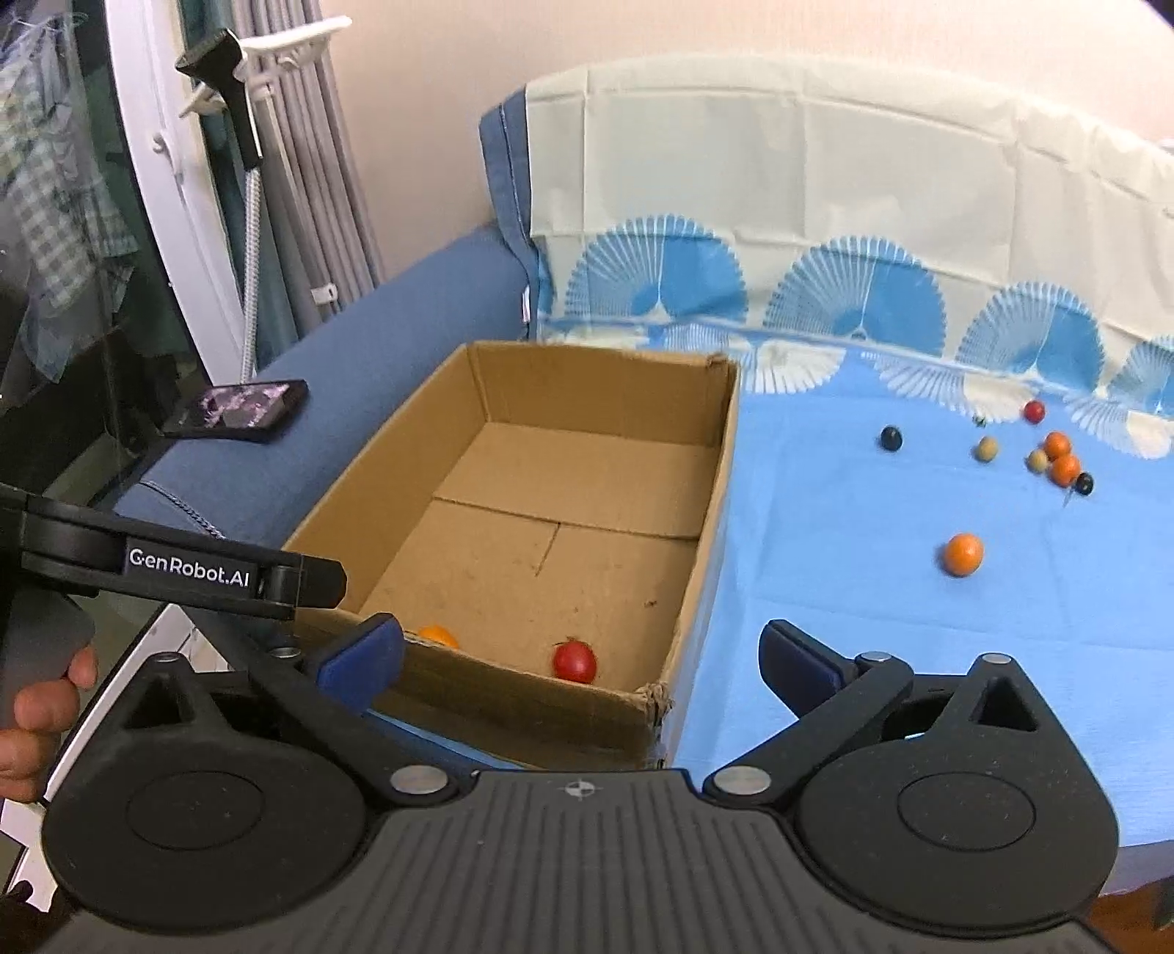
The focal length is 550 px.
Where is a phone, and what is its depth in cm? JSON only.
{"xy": [239, 412], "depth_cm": 42.5}
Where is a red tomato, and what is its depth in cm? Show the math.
Location: (574, 661)
Edges: (552, 656), (597, 665)
Apparent span = √((597 - 552)² + (665 - 656)²) = 46 px
Real span ≈ 3.1 cm
Depth = focal length × real span / apparent span = 550 × 3.1 / 46 = 37.1 cm
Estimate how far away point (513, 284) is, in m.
0.747
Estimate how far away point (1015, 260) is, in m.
0.539
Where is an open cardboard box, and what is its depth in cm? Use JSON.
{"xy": [716, 514], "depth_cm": 33.6}
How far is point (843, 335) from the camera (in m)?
0.694
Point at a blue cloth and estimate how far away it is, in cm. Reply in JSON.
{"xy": [844, 558], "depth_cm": 45.0}
